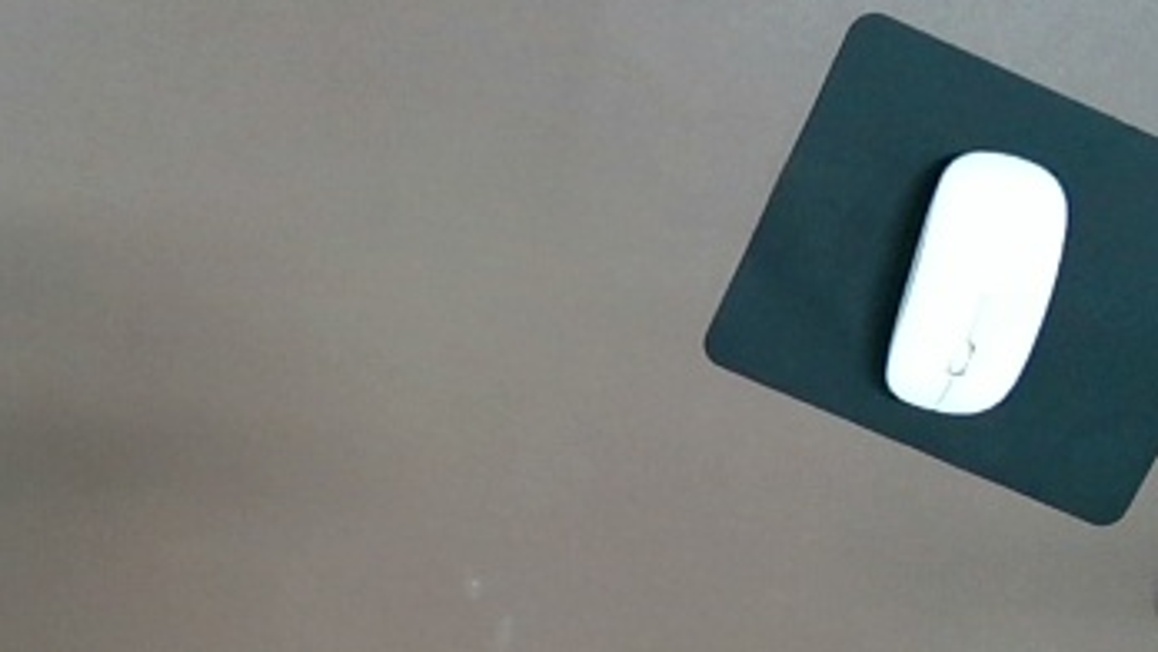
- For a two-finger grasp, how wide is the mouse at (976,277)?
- around 2.4 inches
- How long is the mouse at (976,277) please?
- around 4.4 inches
